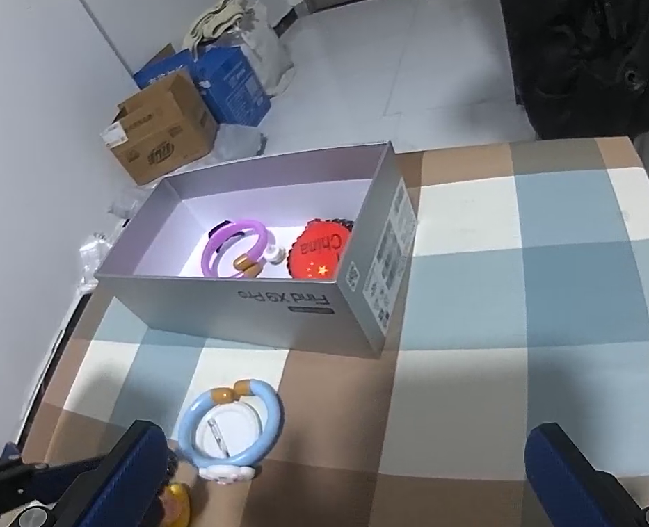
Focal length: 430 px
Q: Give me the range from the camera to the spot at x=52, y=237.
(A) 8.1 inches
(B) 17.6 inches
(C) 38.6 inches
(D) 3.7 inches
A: (C)
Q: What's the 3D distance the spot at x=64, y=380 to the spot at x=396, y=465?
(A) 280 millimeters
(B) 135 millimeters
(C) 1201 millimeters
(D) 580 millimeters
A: (A)
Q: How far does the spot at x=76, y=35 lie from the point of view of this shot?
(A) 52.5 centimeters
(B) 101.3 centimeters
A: (B)
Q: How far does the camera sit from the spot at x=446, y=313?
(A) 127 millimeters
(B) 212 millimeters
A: (B)
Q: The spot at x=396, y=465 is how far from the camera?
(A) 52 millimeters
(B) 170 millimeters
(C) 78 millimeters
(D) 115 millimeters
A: (B)
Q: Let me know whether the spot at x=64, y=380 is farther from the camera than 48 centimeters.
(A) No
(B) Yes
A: (A)
